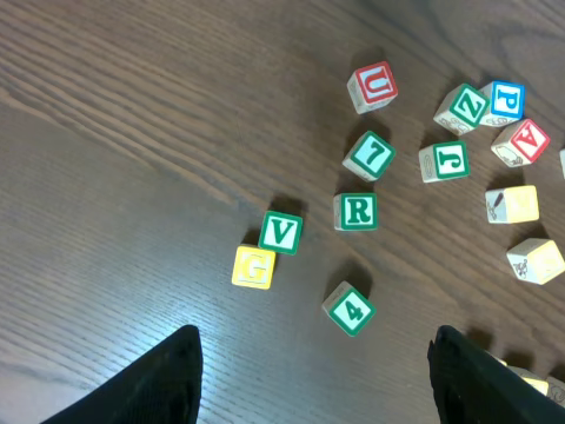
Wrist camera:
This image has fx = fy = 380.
**I need to center on the green-framed cube located at 283,225. Shift left or right?
A: right
B: left**
B

**Say how far the tool tip is from the yellow-faced cube located at 252,271.
A: 10.4 centimetres
B: 21.0 centimetres
C: 42.4 centimetres
D: 5.1 centimetres**
B

